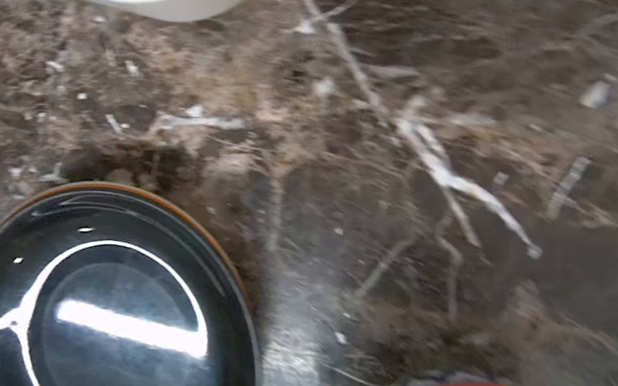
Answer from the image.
Guess how far point (479, 266) is from the lens. Tell me briefly.
Answer: The camera is 9.4in from point (479, 266).
Find out if the glossy black plate near (121, 345) is farther than 3.6in from the camera
Return a boolean.
Answer: True
In this picture, how far from the camera is point (480, 256)? Tell me briefly.
Answer: Maybe 9.4in.
Estimate depth: point (454, 178). Tell me briefly.
Answer: Approximately 9.2in.
What's the range from the camera to point (251, 163)? Tell me briefly.
Answer: Depth: 9.1in.
distance from camera to point (466, 26)? Tell me briefly.
Answer: It's 8.9in away.
I want to know how far point (358, 104) is from the camera. Tell me briefly.
Answer: Estimated at 9.0in.
